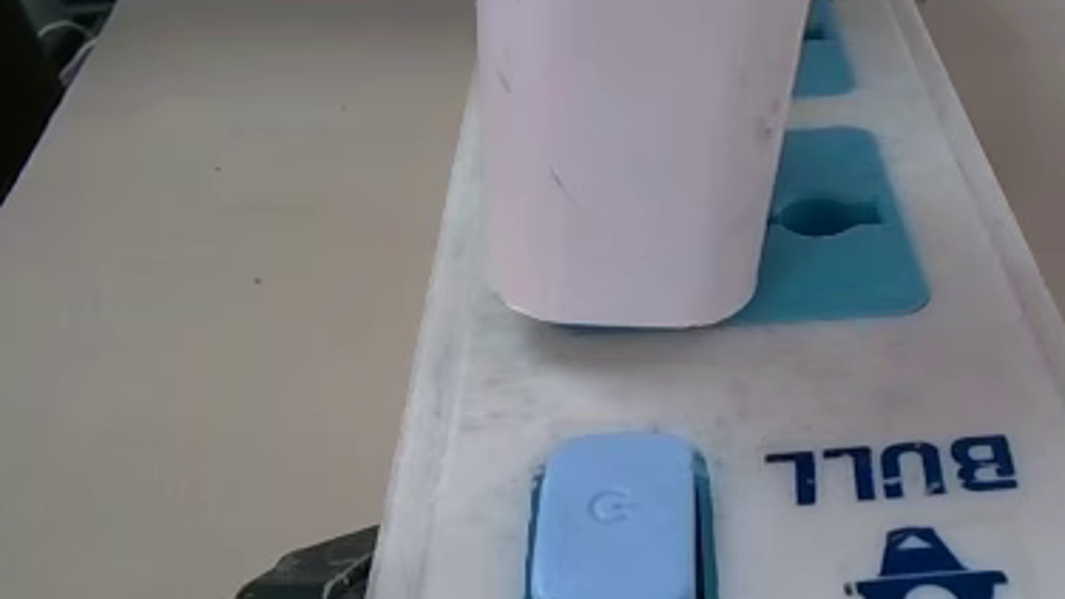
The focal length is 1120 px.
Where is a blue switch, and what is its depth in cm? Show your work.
Pixel: (614, 569)
Edge pixels: (535, 546), (697, 546)
Apparent size = 697 - 535 = 162 px
Real size ~ 1.1 cm
Distance from the camera = focal length * real size / apparent size = 1120 * 1.1 / 162 = 7.6 cm
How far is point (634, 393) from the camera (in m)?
0.087
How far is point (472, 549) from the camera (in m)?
0.077
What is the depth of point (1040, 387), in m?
0.085
